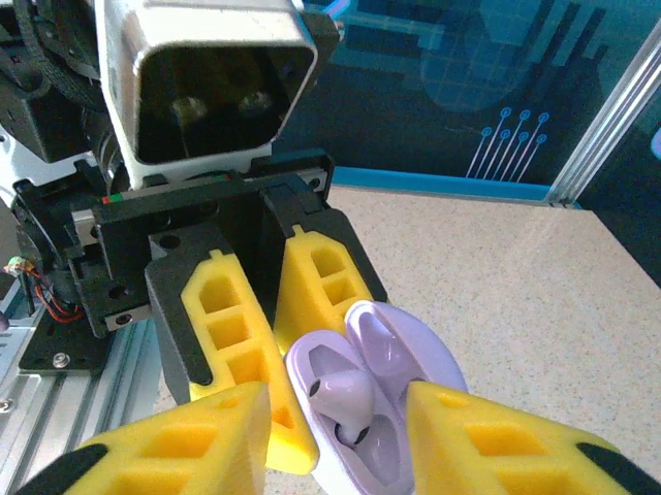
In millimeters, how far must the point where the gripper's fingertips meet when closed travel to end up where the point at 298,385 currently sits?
17

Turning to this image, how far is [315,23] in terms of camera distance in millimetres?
110

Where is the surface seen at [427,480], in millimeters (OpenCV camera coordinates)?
(18, 44, 77)

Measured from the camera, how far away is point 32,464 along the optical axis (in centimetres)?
31.8

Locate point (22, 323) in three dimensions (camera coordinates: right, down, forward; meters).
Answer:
(-0.311, 0.072, 0.401)

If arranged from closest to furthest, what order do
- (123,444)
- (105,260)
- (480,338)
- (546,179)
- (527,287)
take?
(123,444) < (105,260) < (480,338) < (527,287) < (546,179)

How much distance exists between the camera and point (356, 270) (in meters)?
0.135

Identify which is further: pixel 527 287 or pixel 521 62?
pixel 521 62

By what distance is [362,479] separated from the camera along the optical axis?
9.7cm

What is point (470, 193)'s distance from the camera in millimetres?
782

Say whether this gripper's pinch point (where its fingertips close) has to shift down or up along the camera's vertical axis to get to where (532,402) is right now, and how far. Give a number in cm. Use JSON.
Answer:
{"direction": "down", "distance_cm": 13.0}

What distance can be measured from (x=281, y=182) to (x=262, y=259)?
3.0cm

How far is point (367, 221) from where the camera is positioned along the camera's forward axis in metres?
0.617

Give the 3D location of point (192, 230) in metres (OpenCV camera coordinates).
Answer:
(-0.043, -0.006, 0.123)

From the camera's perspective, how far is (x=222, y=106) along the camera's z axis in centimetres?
9.8

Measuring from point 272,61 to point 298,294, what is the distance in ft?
0.232

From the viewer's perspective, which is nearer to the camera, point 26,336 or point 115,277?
point 115,277

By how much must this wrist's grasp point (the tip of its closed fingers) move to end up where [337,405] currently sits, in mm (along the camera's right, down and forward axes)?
(0, 3, 6)

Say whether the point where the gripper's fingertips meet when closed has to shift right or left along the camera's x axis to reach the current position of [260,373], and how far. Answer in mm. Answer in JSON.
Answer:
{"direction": "left", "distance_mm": 21}

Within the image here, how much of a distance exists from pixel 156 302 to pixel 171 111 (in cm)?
4.9

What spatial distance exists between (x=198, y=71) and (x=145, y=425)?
70 mm

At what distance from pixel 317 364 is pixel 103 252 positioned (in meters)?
0.072

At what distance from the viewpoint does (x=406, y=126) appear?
0.695m

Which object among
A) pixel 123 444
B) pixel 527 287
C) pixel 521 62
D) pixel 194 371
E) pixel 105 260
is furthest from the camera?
pixel 521 62

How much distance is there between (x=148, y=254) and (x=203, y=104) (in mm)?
58

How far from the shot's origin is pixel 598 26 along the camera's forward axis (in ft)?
1.989

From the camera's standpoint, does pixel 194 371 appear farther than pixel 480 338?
No
